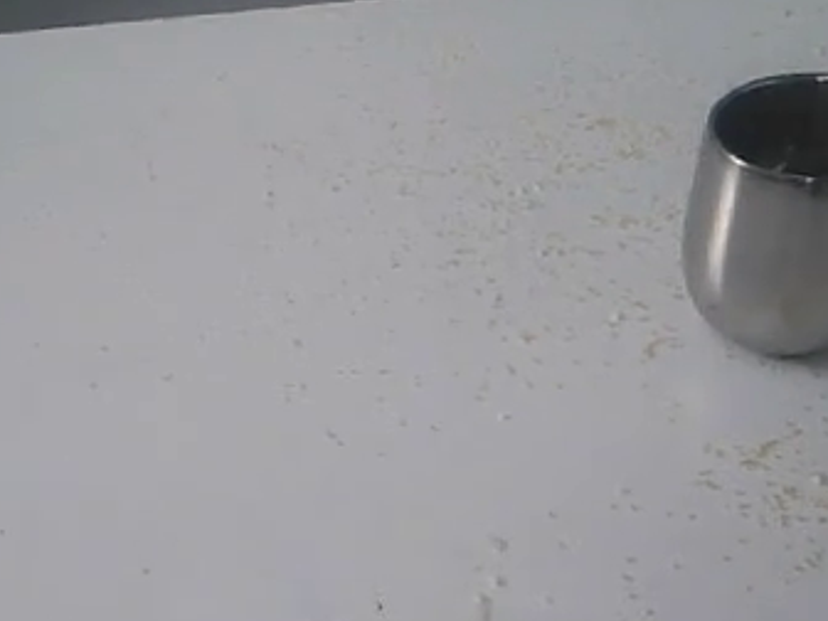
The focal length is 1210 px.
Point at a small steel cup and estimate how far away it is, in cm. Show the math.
Location: (802, 220)
Edge pixels: (784, 356), (820, 75)
Apparent span = sqrt((820 - 784)**2 + (356 - 75)**2) = 283 px
Actual span ~ 9.4 cm
Depth = focal length * actual span / apparent span = 1210 * 9.4 / 283 = 40.2 cm
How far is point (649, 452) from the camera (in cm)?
40.2
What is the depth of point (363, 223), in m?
0.521
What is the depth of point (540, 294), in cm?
47.1
